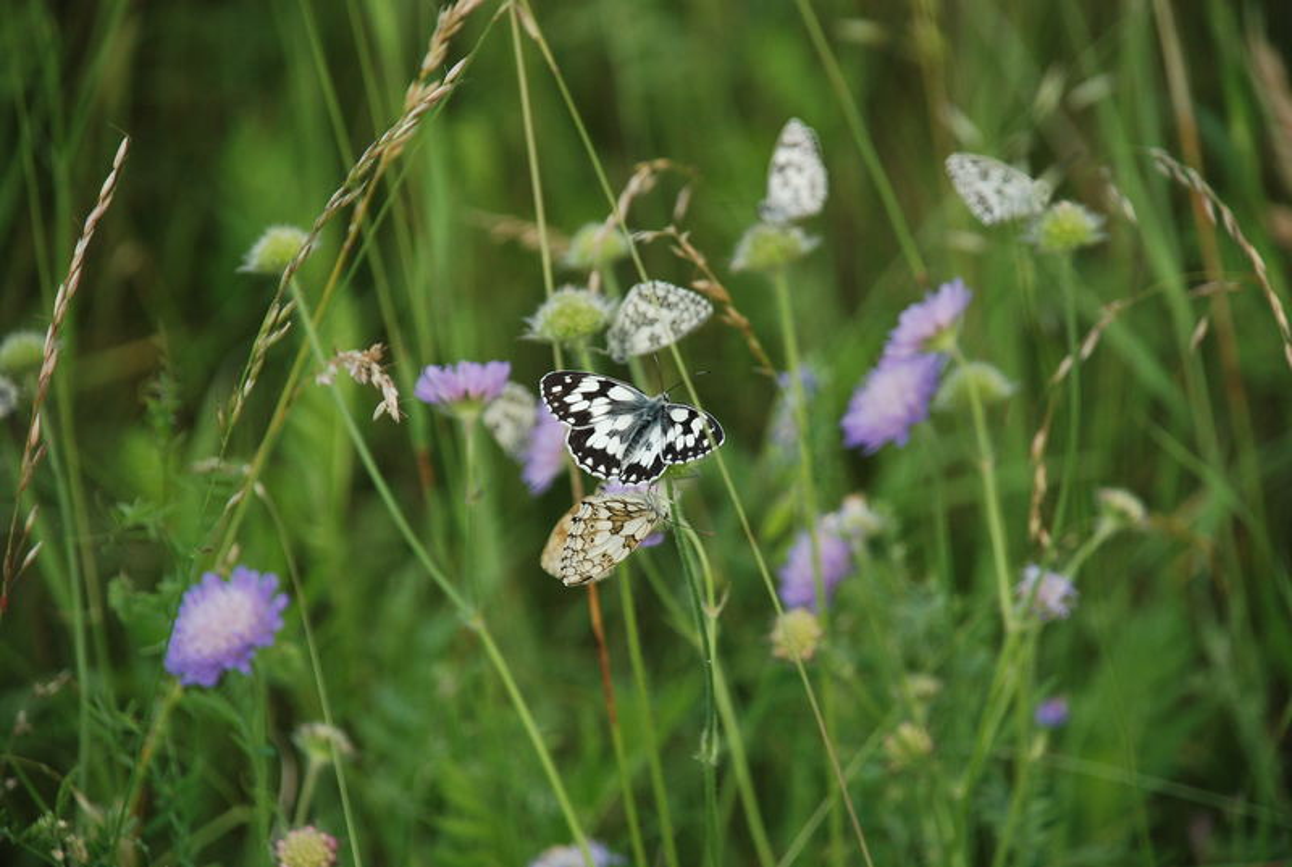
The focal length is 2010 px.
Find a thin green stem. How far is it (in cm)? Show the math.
Location: (451, 591)
Opposite edges: (291, 286), (591, 862)
Size in pixels = √((591 - 291)² + (862 - 286)²) = 649 px
True size ≈ 17.1 cm
Distance = focal length · true size / size in pixels = 2010 · 17.1 / 649 = 53.0 cm
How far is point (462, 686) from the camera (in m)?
0.708
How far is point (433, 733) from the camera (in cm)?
67.6
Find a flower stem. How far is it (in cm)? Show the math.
Location: (990, 499)
Opposite edges: (958, 347), (1010, 628)
Size in pixels = √((1010 - 958)² + (628 - 347)²) = 286 px
True size ≈ 8.2 cm
Distance = focal length · true size / size in pixels = 2010 · 8.2 / 286 = 57.6 cm
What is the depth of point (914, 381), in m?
0.626
